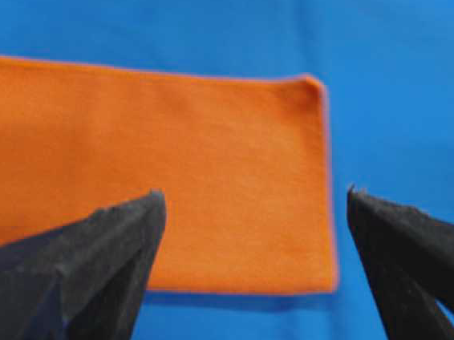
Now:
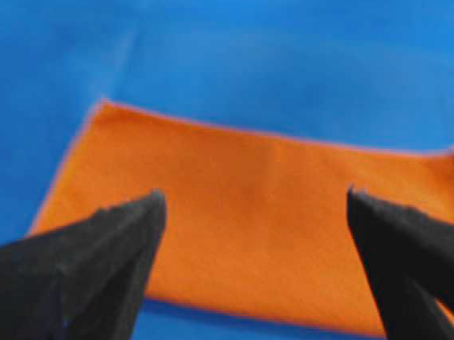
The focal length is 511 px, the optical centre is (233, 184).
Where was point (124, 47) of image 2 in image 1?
out of view
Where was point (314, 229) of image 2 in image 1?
[147, 181]
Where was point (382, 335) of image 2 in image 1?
[218, 293]
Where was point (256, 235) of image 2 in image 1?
[80, 193]
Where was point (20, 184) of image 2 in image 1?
out of view
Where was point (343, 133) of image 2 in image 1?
[187, 55]
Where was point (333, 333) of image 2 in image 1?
[167, 296]
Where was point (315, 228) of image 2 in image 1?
[148, 180]
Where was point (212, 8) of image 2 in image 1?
out of view
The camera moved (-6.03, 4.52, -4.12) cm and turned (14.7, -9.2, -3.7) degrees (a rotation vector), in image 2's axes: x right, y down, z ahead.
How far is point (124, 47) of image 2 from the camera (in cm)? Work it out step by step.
Same point in image 1: out of view, so can't triangulate
Depth ≈ 48.1 cm
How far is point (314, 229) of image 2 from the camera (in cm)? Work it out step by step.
Same point in image 1: (147, 181)
Lens distortion: small
Corrected for the turn = (147, 181) rotated by (-14.7, 9.2, 3.7) degrees = (225, 311)
Shift in x = 225 − 314 = -89 px
Pixels from centre = 225 − 233 = -8 px
Depth = (focal length × move right − pixels from centre × move ahead) / shift = (511 × (-6.03) − (-8) × (-4.12)) / (-89) = (-3081.33 − 32.96) / (-89) = -3114.29 / (-89) = 35.0 cm
